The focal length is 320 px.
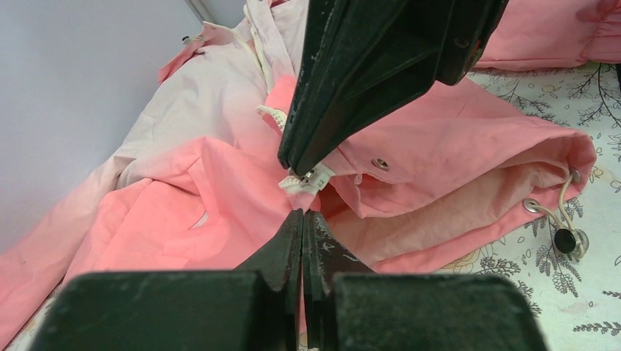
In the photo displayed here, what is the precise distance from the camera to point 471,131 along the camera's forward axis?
7.62 inches

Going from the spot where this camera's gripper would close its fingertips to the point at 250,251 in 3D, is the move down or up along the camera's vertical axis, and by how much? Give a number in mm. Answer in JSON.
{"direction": "down", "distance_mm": 43}

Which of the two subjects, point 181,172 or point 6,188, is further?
point 6,188

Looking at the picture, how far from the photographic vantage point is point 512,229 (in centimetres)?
21.5

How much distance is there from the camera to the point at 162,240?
1.030 ft

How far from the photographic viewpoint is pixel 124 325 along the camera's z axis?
0.097 feet

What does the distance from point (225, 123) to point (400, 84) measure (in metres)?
0.352

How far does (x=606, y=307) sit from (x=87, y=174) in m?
0.712

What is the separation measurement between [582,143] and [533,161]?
0.087 feet

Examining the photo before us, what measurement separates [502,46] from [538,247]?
0.661 ft

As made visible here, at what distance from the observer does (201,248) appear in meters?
0.293

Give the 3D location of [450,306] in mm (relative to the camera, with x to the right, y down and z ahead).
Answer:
(14, 13, 31)

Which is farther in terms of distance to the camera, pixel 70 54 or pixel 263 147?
pixel 70 54

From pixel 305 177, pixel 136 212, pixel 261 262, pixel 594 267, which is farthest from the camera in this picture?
pixel 136 212

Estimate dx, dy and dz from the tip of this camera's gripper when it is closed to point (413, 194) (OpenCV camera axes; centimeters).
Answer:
(6.2, -0.9, 3.5)

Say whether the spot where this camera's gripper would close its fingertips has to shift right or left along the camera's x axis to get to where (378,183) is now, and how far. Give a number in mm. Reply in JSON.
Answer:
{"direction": "right", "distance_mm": 41}

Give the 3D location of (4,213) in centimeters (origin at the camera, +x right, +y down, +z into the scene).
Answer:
(-48.0, 5.5, 48.7)

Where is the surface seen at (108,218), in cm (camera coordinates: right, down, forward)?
(-20.7, 4.0, 31.8)

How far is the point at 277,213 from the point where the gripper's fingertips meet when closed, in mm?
60

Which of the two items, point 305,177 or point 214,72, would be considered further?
point 214,72

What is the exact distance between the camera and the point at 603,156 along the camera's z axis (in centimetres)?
21.8

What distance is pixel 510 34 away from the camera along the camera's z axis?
11.71 inches

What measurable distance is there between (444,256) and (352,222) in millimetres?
72

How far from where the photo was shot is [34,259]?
0.426 meters

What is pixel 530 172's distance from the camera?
213 millimetres

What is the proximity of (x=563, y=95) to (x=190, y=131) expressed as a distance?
0.447m

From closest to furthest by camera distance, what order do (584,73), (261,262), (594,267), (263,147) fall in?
1. (261,262)
2. (594,267)
3. (584,73)
4. (263,147)
